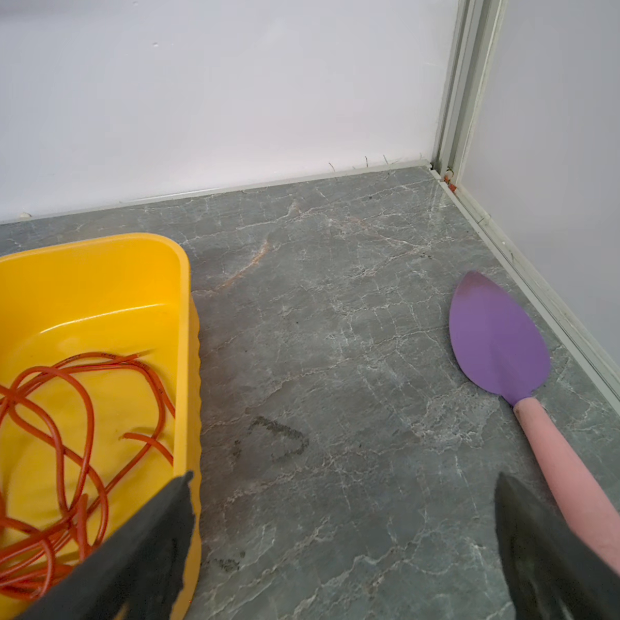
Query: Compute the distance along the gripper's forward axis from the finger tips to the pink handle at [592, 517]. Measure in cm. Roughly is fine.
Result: 4 centimetres
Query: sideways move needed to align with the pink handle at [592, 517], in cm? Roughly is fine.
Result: right by 13 centimetres
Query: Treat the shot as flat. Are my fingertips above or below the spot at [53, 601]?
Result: above
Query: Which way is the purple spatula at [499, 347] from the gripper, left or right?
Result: right
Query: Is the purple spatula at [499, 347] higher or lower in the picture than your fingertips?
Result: higher
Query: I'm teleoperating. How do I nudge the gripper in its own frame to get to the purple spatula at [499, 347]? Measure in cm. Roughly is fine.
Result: right by 12 centimetres, down by 6 centimetres and forward by 16 centimetres
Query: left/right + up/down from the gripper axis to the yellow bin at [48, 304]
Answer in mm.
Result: left by 222 millimetres and down by 37 millimetres
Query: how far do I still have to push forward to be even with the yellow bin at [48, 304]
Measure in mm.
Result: 176 millimetres
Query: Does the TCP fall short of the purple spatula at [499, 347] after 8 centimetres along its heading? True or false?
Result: true
